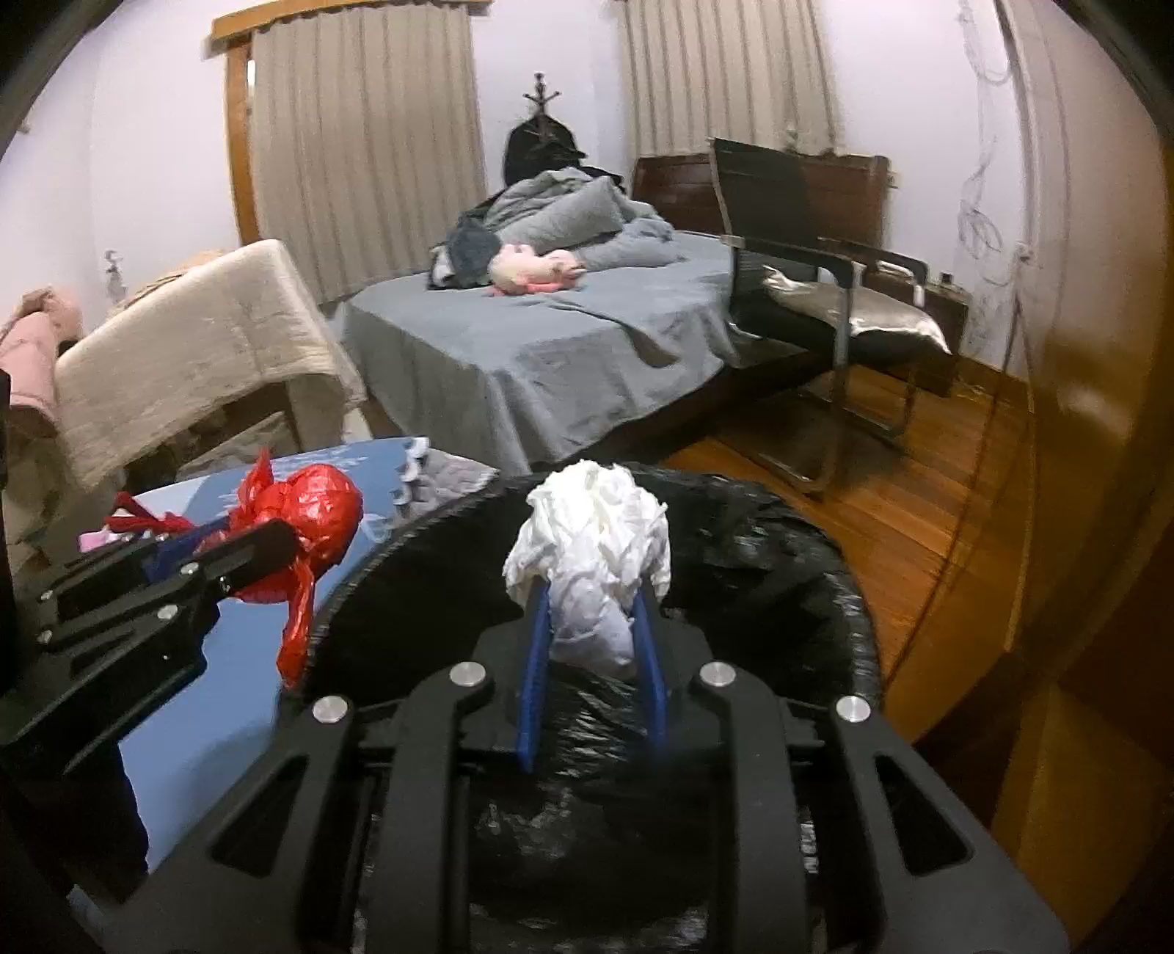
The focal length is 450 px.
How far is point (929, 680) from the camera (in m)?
0.597
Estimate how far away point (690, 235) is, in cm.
218.8
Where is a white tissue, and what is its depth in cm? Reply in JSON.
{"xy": [593, 534], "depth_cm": 10.9}
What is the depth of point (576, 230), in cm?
146.9
